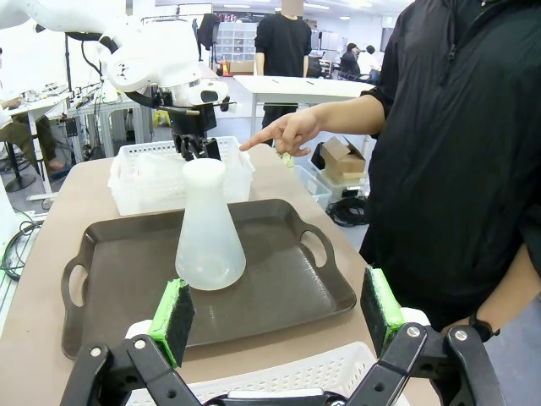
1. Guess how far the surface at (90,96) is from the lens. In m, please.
roughly 2.23 m
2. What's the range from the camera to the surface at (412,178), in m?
roughly 0.45 m
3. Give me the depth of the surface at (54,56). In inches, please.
roughly 74 in
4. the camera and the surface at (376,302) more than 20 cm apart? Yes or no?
no
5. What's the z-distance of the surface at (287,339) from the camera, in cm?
roughly 40 cm
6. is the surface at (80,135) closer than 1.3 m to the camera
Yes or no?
no
